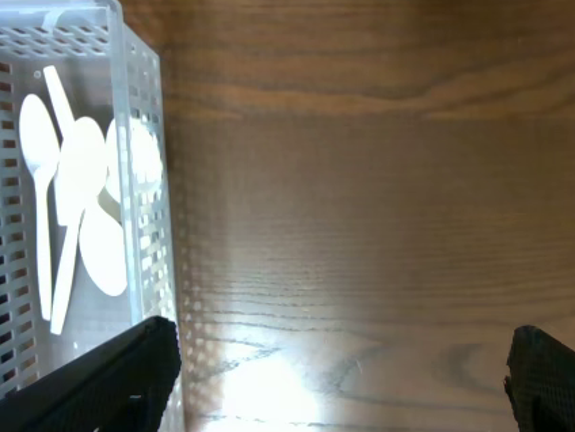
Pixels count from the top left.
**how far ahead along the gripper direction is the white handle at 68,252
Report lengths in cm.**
20.6 centimetres

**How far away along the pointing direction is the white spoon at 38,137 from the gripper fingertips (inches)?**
9.1 inches

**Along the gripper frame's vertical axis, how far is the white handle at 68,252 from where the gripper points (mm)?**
103 millimetres down

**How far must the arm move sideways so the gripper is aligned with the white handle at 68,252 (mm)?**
205 millimetres to the left

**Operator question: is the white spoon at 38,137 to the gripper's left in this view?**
yes

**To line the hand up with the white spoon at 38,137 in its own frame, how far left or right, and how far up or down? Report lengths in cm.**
21.9 centimetres to the left, then 2.2 centimetres down

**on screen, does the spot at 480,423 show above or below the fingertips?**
below

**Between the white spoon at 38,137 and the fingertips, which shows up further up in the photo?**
the white spoon at 38,137

